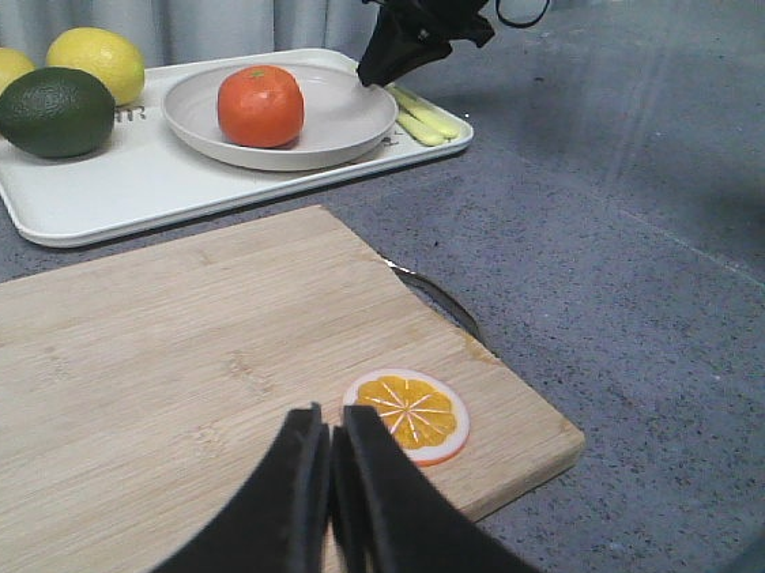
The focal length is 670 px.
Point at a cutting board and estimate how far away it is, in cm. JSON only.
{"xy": [86, 407], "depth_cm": 30.4}
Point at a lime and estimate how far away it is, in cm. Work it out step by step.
Pixel: (55, 112)
Endpoints: (51, 67), (51, 157)
Size in pixels = 157 − 67 = 90 px
True size ≈ 6.4 cm
Depth = focal length × true size ÷ size in pixels = 670 × 6.4 ÷ 90 = 47.6 cm
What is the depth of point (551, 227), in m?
0.49
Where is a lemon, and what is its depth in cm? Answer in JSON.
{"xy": [94, 51], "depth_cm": 56.0}
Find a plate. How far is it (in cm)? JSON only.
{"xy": [349, 116], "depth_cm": 61.8}
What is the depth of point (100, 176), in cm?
50.4
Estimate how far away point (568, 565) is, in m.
0.27
